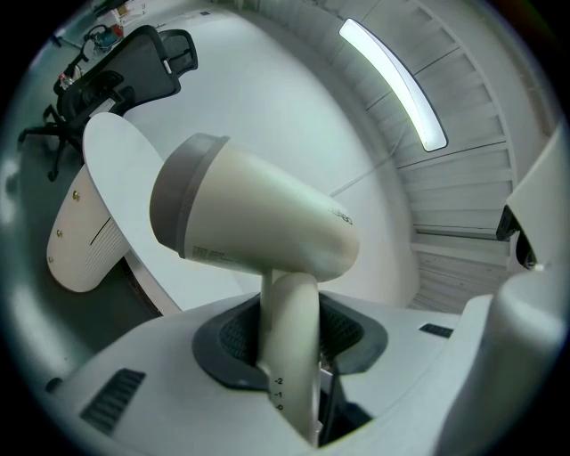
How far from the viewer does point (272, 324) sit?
7.4 centimetres

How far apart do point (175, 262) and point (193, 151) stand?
1.429 feet

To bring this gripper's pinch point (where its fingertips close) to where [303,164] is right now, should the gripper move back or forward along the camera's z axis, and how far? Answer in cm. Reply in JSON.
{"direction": "forward", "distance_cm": 73.6}

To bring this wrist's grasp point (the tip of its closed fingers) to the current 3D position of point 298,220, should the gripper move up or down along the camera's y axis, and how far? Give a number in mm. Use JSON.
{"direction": "up", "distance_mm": 57}

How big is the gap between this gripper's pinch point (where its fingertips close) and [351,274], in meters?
1.033

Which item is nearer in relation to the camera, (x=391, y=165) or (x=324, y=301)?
(x=324, y=301)

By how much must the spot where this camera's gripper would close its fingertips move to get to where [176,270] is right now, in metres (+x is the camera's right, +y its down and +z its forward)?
(-0.340, 0.083, 0.224)

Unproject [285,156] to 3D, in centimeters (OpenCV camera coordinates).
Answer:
(-0.2, -45.1, 81.3)

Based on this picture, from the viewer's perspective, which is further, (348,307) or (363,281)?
(363,281)

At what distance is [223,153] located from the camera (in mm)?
67

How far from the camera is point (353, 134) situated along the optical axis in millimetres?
956

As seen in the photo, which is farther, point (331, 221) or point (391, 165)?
point (391, 165)

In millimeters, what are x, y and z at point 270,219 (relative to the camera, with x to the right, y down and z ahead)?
(-9, -4, 75)

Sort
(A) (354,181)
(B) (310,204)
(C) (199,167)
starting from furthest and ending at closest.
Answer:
(A) (354,181) > (B) (310,204) > (C) (199,167)

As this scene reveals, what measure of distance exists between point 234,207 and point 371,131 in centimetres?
158.6

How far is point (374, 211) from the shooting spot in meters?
1.003

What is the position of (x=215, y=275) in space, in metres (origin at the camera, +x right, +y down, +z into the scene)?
(-0.342, 0.245, 0.594)

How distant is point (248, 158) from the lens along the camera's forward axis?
0.074m

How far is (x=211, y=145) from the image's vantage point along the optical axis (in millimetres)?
67

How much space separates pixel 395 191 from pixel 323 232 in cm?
149.0

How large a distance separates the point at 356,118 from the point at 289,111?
68.2cm

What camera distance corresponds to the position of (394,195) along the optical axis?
1074mm

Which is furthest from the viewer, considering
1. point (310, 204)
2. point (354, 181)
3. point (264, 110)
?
point (354, 181)

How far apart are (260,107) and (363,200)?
104.3cm

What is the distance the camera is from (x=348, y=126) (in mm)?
945

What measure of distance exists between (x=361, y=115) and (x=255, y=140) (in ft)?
3.619

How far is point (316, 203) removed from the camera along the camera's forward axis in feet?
0.293
